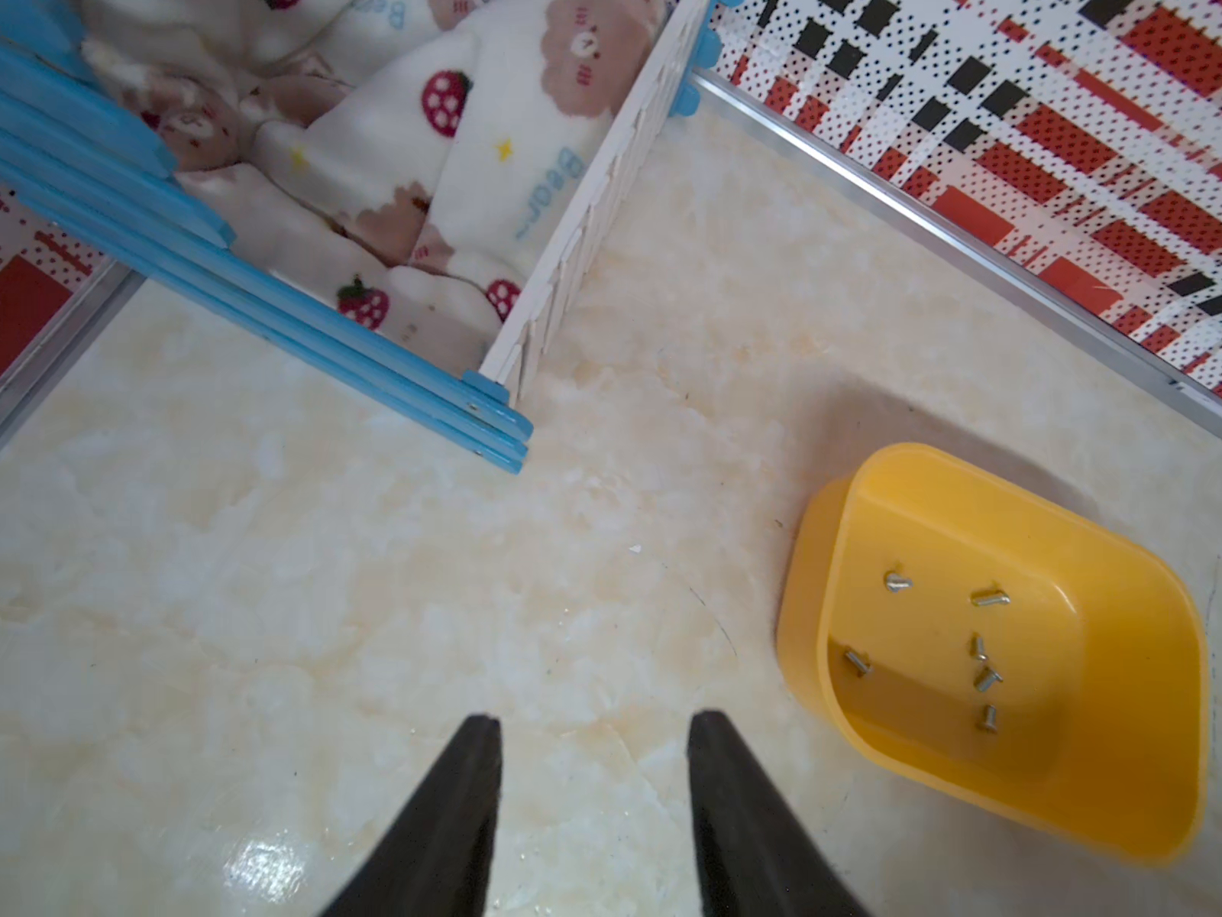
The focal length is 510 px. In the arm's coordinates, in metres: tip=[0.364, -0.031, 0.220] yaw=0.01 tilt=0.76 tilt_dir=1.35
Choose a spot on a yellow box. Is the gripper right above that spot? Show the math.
Yellow box: at (1134, 714)
Spot straight below the gripper: (509, 649)
Offset right in the picture ≈ 0.388 m
Offset up in the picture ≈ -0.040 m
Picture right, in the arm's axes = (cos(yaw), sin(yaw)) = (cos(0.01), sin(0.01)) = (1.000, 0.010)
Picture up, in the arm's axes = (-sin(yaw), cos(yaw)) = (-0.010, 1.000)
Move = offset right · picture right + offset up · picture up = 0.388 · (1.000, 0.010) + (-0.040) · (-0.010, 1.000) = (0.388, -0.036) m
New position = tip + move = (0.364, -0.031) + (0.388, -0.036) = (0.752, -0.067) m
Distance to move = √(0.388² + (-0.036)²) = 0.390 m
Lined up (within 0.02 m)? 0.390 ≥ 0.02, so no
